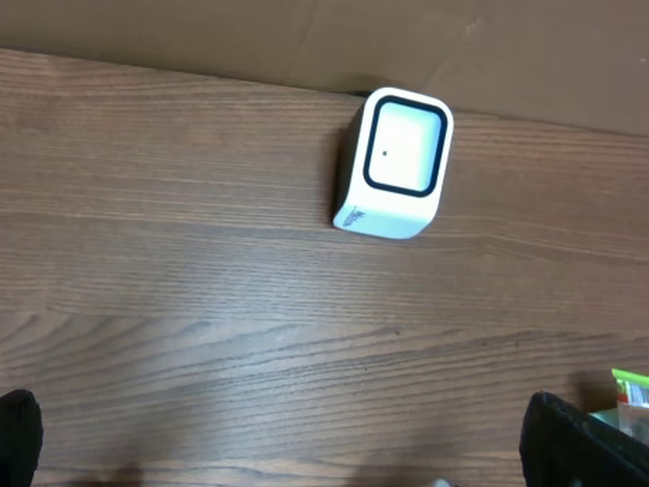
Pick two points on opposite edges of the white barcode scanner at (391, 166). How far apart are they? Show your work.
Physical size ≈ 13.8 cm
Endpoints: (378, 236), (407, 92)
Apparent size = √((407 − 378)² + (236 − 92)²) = 147 px
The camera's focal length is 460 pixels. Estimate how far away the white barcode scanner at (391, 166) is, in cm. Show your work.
Depth = focal length × physical size ÷ apparent size = 460 × 13.8 ÷ 147 = 43.2 cm
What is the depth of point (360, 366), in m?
0.439
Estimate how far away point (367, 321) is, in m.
0.451
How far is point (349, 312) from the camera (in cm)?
45.0
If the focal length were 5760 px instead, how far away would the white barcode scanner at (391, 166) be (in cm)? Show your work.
Depth = focal length × physical size ÷ apparent size = 5760 × 13.8 ÷ 147 = 540.7 cm
